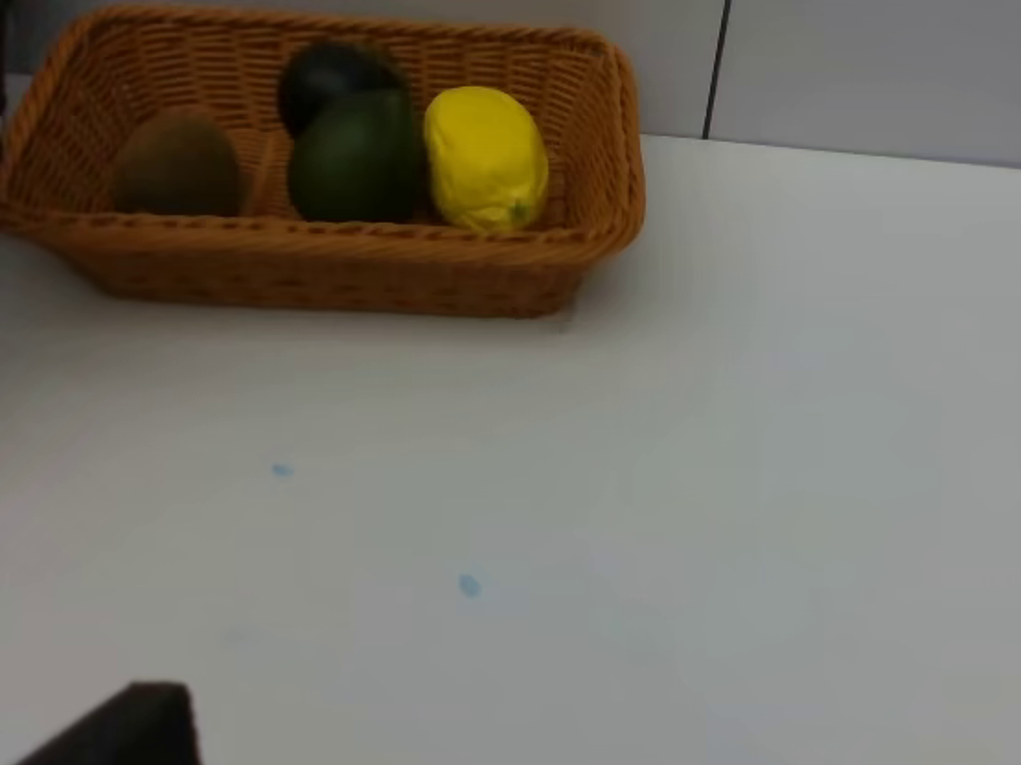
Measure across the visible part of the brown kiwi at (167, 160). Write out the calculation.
Real size ≈ 5.7 cm
Edges: (115, 159), (238, 163)
Size in the image = √((238 − 115)² + (163 − 159)²) = 123 px
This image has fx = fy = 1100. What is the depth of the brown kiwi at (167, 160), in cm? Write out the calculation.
Depth = focal length × real size / size in the image = 1100 × 5.7 / 123 = 51.0 cm
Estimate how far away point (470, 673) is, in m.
0.42
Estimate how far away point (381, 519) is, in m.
0.47
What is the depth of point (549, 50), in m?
0.63
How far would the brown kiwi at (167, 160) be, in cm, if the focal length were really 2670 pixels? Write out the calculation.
Depth = focal length × real size / size in the image = 2670 × 5.7 / 123 = 123.7 cm
